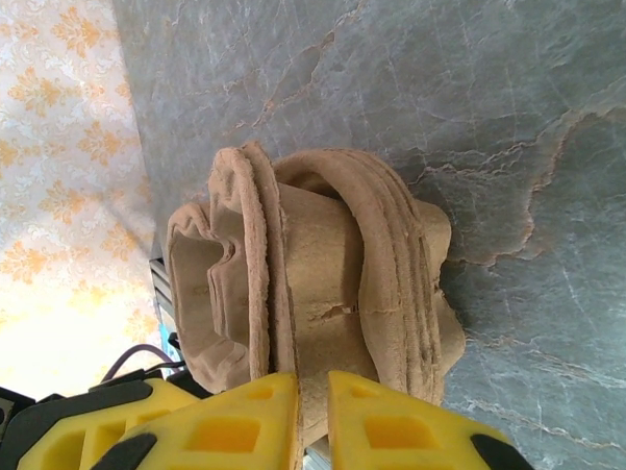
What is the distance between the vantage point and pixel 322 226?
118mm

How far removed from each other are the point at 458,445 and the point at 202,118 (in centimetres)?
31.8

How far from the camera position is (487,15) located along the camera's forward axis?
0.418 feet

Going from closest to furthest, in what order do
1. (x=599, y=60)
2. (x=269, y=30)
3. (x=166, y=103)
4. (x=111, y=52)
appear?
1. (x=599, y=60)
2. (x=269, y=30)
3. (x=166, y=103)
4. (x=111, y=52)

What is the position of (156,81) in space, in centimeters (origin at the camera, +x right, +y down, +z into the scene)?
(-15.6, -15.3, 40.6)

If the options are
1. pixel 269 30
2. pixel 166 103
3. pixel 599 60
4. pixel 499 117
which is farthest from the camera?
pixel 166 103

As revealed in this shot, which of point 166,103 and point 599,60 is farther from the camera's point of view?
point 166,103

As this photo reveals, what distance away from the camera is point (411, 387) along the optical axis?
0.403ft

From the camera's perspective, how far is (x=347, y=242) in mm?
124

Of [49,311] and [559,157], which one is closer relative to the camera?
[559,157]

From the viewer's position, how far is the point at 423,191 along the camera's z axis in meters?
0.164

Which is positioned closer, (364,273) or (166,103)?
(364,273)

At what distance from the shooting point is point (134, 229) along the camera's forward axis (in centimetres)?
60.5

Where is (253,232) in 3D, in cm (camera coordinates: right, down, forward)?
(-1.5, -0.1, 10.5)

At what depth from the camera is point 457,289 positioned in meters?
0.161

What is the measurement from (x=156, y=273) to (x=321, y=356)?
21.50 inches

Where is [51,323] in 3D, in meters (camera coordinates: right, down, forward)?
(-0.364, 0.123, 0.560)

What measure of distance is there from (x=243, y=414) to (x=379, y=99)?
0.141m

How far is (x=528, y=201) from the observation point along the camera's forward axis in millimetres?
130

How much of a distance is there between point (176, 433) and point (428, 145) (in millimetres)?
132

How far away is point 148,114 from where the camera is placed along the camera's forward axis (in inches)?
17.81

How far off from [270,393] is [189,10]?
314 mm

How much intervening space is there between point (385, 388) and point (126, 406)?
76mm
